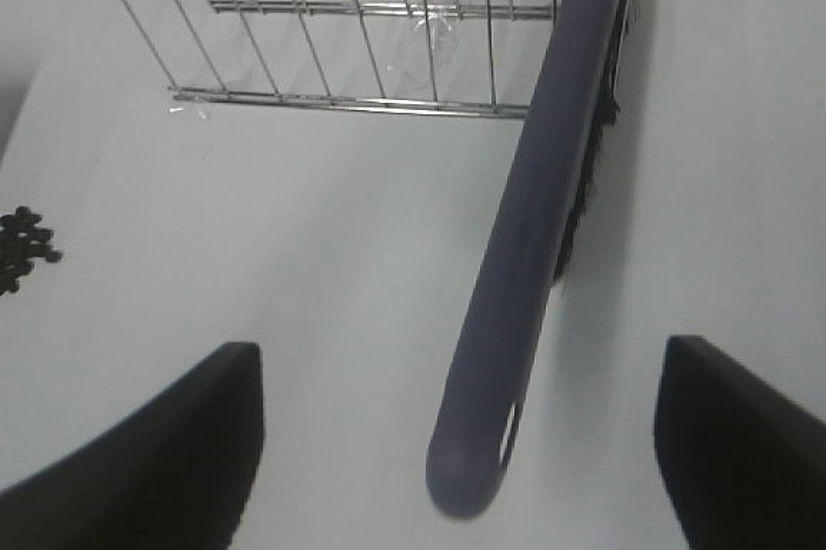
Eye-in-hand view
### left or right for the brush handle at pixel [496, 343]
right

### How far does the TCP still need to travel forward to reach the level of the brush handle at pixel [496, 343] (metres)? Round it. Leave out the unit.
0.12

